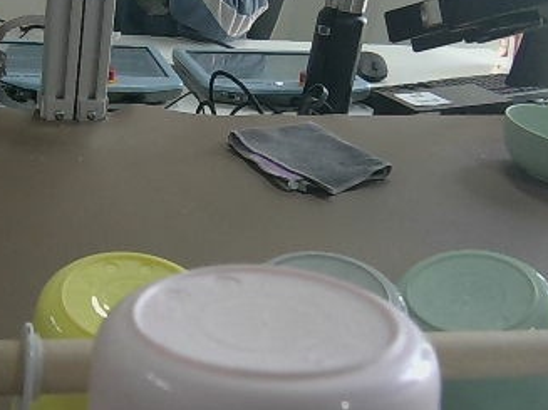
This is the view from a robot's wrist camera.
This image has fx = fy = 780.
Prompt: Range to the spot at pixel [540, 10]? Reply in plain English.
Response: Looks like 20.6 inches.

Prompt: How far does the spot at pixel [243, 358] lie from the point of view of this shot? Reply in plain English.
Response: The spot at pixel [243, 358] sits about 5.0 inches away.

Prompt: If you stretched a string from the spot at pixel [540, 10] straight to the spot at pixel [24, 263], how long would it be? Reply in plain English.
Response: The distance is about 15.1 inches.

